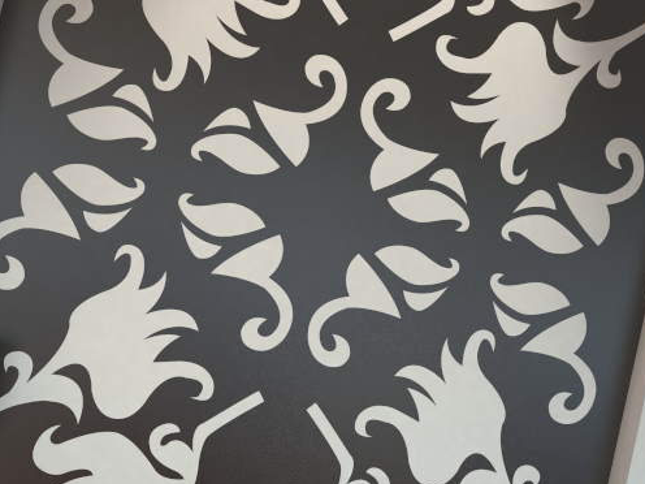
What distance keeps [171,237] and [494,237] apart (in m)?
1.12

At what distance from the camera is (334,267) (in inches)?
159

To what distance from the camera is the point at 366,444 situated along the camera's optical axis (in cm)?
396

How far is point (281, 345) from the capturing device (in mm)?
3990

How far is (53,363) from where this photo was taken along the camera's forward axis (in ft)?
12.9

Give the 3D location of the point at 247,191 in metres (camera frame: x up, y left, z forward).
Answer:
(0.17, 0.25, 4.05)

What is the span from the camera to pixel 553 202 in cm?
410

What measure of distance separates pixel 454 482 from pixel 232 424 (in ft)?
2.61

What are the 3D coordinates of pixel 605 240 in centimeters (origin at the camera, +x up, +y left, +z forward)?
(1, -102, 409)

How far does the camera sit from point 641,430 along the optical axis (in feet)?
12.5

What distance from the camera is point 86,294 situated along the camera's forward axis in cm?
398

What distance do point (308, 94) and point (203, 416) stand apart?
117 cm

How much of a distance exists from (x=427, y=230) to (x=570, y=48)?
851 mm

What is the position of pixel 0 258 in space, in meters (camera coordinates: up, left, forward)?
(-0.06, 1.06, 3.98)

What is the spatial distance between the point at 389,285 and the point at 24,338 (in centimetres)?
123

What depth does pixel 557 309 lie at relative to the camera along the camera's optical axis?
4053 millimetres

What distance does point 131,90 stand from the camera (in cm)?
407

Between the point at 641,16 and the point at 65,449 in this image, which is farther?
the point at 641,16

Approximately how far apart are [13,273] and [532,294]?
69.5 inches
